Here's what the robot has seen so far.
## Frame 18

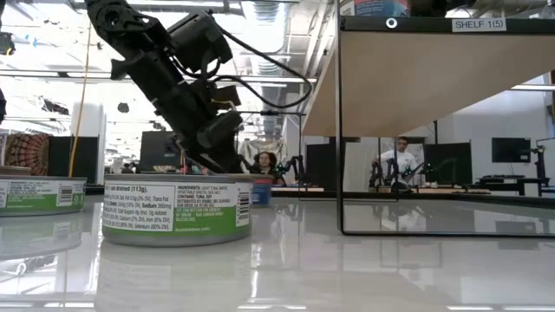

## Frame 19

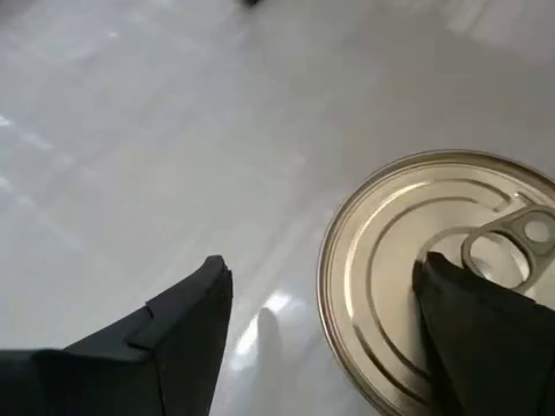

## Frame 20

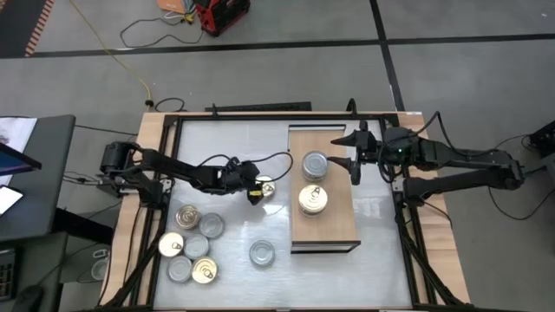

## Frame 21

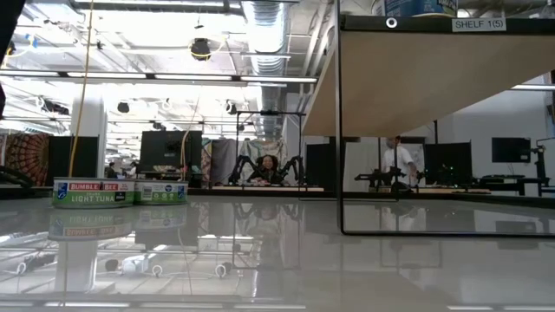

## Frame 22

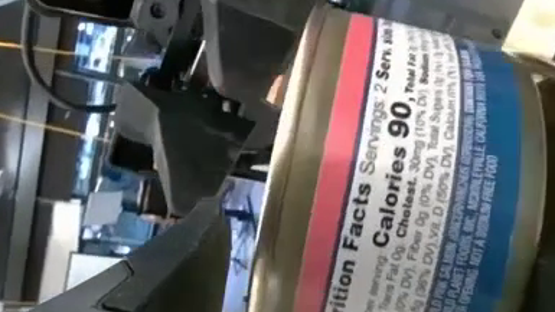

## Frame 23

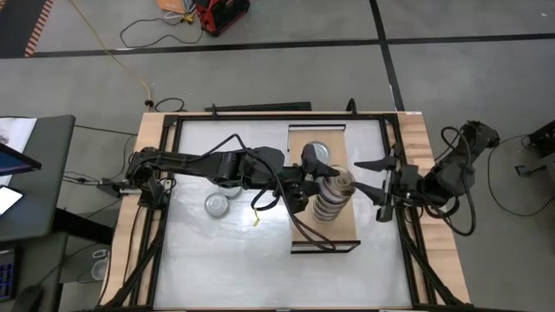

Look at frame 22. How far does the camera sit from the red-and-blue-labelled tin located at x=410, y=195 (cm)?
7.6
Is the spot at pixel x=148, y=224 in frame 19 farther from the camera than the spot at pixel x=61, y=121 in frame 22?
no
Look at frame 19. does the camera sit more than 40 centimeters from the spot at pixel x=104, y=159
no
